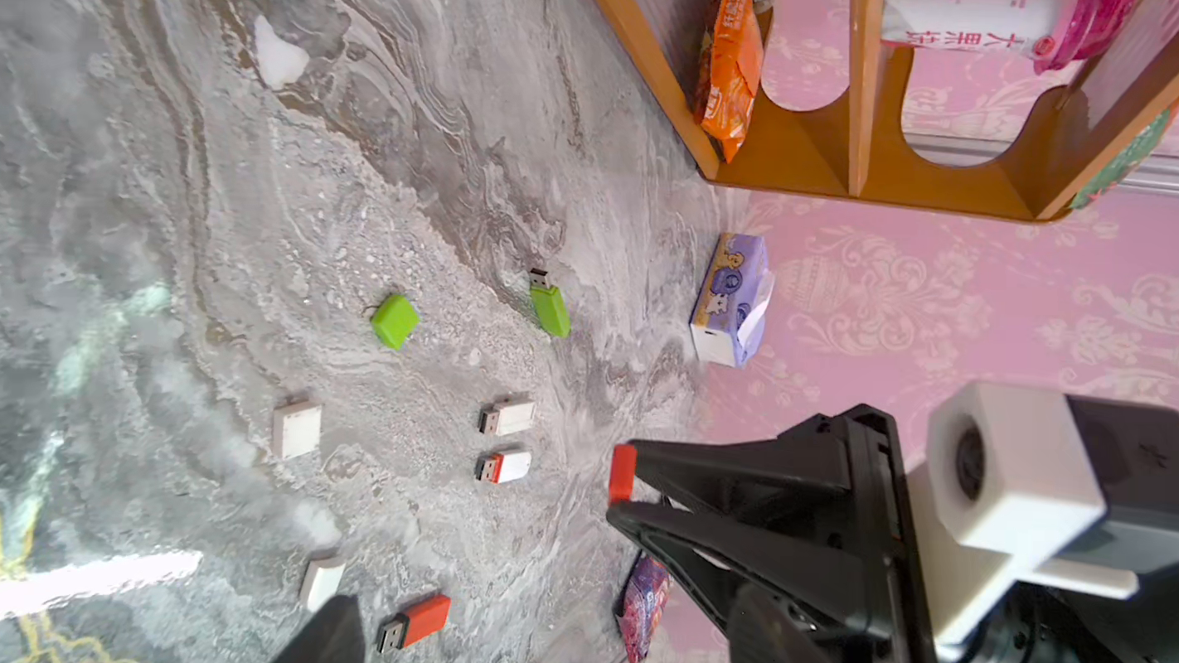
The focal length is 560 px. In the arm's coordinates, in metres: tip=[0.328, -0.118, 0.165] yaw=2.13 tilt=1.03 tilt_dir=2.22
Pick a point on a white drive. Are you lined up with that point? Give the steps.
White drive: pixel (507, 418)
Going straight down, the gripper lands at: (120, 376)
Offset right in the image ~ 0.182 m
Offset up in the image ~ -0.113 m
Image right, in the arm's axes = (cos(yaw), sin(yaw)) = (cos(2.13), sin(2.13)) = (-0.531, 0.848)
Image up, in the arm's axes = (-sin(yaw), cos(yaw)) = (-0.848, -0.531)
Move = offset right * image right + offset up * image up = 0.182 * (-0.531, 0.848) + (-0.113) * (-0.848, -0.531) = (-0.001, 0.214) m
New position = tip + move = (0.328, -0.118) + (-0.001, 0.214) = (0.327, 0.096) m
Length of the move = sqrt((-0.001)**2 + 0.214**2) = 0.214 m
Lined up (within 0.02 m)? 0.214 >= 0.02, so no
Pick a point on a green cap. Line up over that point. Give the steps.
Green cap: pixel (395, 321)
Going straight down, the gripper lands at: (120, 376)
Offset right in the image ~ 0.101 m
Offset up in the image ~ -0.020 m (as if seen from straight overhead; perspective puts the point's pixel above the landing spot)
Image right, in the arm's axes = (cos(yaw), sin(yaw)) = (cos(2.13), sin(2.13)) = (-0.531, 0.848)
Image up, in the arm's axes = (-sin(yaw), cos(yaw)) = (-0.848, -0.531)
Move = offset right * image right + offset up * image up = 0.101 * (-0.531, 0.848) + (-0.020) * (-0.848, -0.531) = (-0.037, 0.096) m
New position = tip + move = (0.328, -0.118) + (-0.037, 0.096) = (0.291, -0.022) m
Length of the move = sqrt((-0.037)**2 + 0.096**2) = 0.103 m
Lined up already (within 0.02 m)? 0.103 >= 0.02, so no
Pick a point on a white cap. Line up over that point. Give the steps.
White cap: pixel (296, 428)
Going straight down, the gripper lands at: (120, 376)
Offset right in the image ~ 0.047 m
Offset up in the image ~ -0.042 m
Image right, in the arm's axes = (cos(yaw), sin(yaw)) = (cos(2.13), sin(2.13)) = (-0.531, 0.848)
Image up, in the arm's axes = (-sin(yaw), cos(yaw)) = (-0.848, -0.531)
Move = offset right * image right + offset up * image up = 0.047 * (-0.531, 0.848) + (-0.042) * (-0.848, -0.531) = (0.011, 0.062) m
New position = tip + move = (0.328, -0.118) + (0.011, 0.062) = (0.339, -0.056) m
Length of the move = sqrt(0.011**2 + 0.062**2) = 0.063 m
Lined up already (within 0.02 m)? 0.063 >= 0.02, so no
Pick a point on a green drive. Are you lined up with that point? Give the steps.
Green drive: pixel (550, 308)
Going straight down, the gripper lands at: (120, 376)
Offset right in the image ~ 0.223 m
Offset up in the image ~ -0.056 m (as if seen from straight overhead; perspective puts the point's pixel above the landing spot)
Image right, in the arm's axes = (cos(yaw), sin(yaw)) = (cos(2.13), sin(2.13)) = (-0.531, 0.848)
Image up, in the arm's axes = (-sin(yaw), cos(yaw)) = (-0.848, -0.531)
Move = offset right * image right + offset up * image up = 0.223 * (-0.531, 0.848) + (-0.056) * (-0.848, -0.531) = (-0.071, 0.219) m
New position = tip + move = (0.328, -0.118) + (-0.071, 0.219) = (0.257, 0.101) m
Length of the move = sqrt((-0.071)**2 + 0.219**2) = 0.230 m
Lined up (within 0.02 m)? 0.230 >= 0.02, so no
